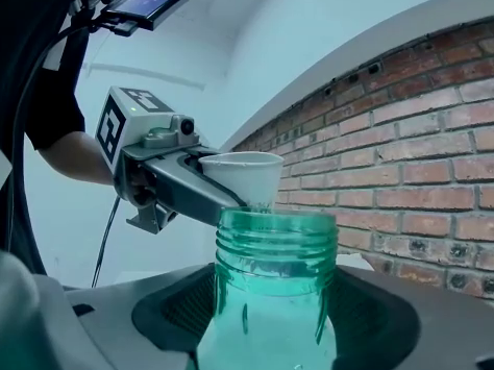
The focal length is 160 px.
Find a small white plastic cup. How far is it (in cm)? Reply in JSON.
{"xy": [251, 175], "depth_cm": 11.4}
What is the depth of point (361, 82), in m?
0.405
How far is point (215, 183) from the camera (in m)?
0.116
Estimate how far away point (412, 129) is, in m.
0.287
